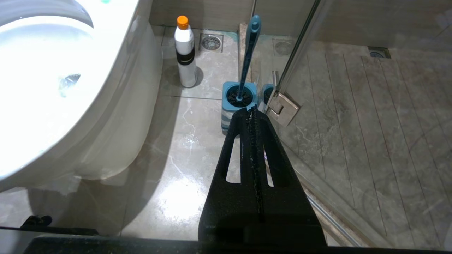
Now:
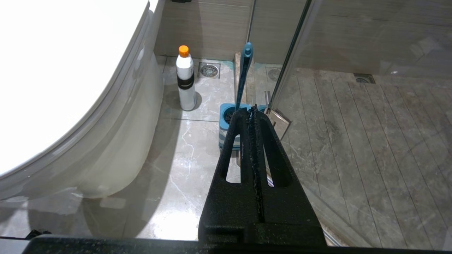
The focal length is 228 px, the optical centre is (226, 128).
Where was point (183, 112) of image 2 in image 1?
[184, 89]
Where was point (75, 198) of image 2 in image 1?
[74, 179]
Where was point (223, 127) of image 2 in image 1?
[225, 108]
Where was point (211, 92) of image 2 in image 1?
[213, 67]
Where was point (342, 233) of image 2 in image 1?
[345, 218]
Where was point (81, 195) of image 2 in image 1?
[80, 176]
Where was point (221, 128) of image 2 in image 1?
[223, 109]
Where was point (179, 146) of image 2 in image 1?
[180, 126]
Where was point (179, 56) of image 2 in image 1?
[178, 28]
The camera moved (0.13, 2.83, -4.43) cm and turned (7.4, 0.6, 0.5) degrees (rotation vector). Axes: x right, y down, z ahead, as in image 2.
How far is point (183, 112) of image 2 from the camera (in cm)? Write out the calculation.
Same point in image 1: (184, 89)
Lens distortion: small
Without the rotation = (184, 89) rotated by (-7.4, -0.6, -0.5) degrees = (182, 119)
Shift in y = 119 - 112 = 7 px, too small to triangulate
Depth by eye ≈ 88.8 cm
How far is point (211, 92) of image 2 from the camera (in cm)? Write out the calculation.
Same point in image 1: (213, 67)
Lens distortion: small
Without the rotation = (213, 67) rotated by (-7.4, -0.6, -0.5) degrees = (211, 98)
Shift in y = 98 - 92 = 6 px, too small to triangulate
Depth by eye ≈ 95.5 cm
